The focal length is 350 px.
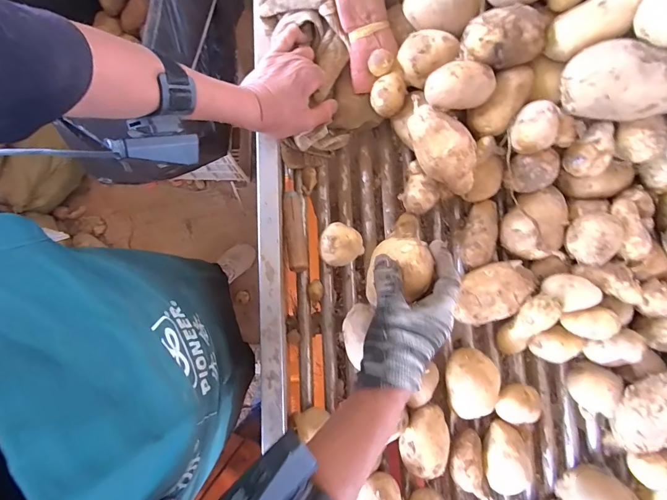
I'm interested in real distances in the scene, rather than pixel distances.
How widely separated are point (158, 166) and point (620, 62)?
2.882 feet

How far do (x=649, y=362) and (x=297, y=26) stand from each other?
1.972 ft

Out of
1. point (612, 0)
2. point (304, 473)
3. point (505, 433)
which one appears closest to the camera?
point (304, 473)

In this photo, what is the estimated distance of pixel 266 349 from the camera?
0.40 m

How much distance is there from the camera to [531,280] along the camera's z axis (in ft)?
1.41

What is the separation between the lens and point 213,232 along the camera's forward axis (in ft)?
4.41

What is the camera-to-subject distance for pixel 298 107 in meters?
0.41

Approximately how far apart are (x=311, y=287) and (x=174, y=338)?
0.18 meters

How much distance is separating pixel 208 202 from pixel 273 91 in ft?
3.39

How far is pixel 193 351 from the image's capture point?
13.03 inches

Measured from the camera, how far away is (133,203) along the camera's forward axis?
130.9 centimetres

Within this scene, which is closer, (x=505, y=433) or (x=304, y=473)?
(x=304, y=473)

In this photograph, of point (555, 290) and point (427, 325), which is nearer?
point (427, 325)

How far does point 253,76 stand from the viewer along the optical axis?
1.364 feet

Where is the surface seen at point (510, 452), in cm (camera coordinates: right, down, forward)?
(20.5, 23.5, 40.7)

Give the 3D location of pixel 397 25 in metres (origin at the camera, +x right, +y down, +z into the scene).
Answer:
(0.084, -0.295, 0.460)

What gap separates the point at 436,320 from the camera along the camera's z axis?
0.32 meters

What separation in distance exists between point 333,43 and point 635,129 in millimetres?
367

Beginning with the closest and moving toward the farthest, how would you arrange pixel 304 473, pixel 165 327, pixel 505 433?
pixel 304 473 → pixel 165 327 → pixel 505 433

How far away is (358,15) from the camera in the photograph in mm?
437

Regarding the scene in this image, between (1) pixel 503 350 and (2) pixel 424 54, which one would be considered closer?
(2) pixel 424 54

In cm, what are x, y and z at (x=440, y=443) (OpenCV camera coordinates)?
(12.5, 22.4, 40.7)

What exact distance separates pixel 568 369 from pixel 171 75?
1.809ft
